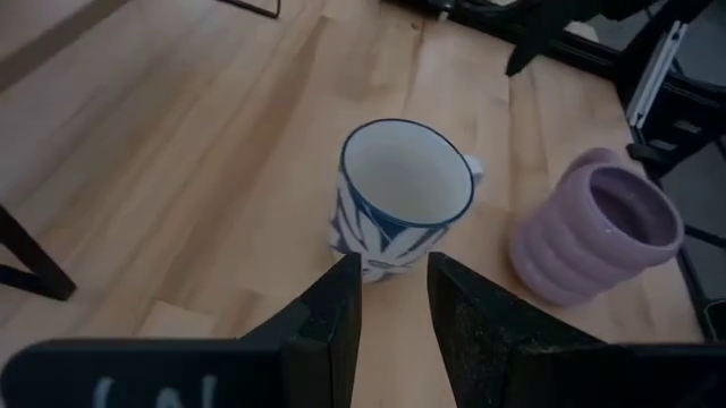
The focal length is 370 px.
Input: which way to nudge the arm for the ribbed purple mug at 601,232, left or right
Output: right
Input: Compute the distance along the gripper's forward axis from the finger tips to the ribbed purple mug at 601,232.
Output: 134 millimetres
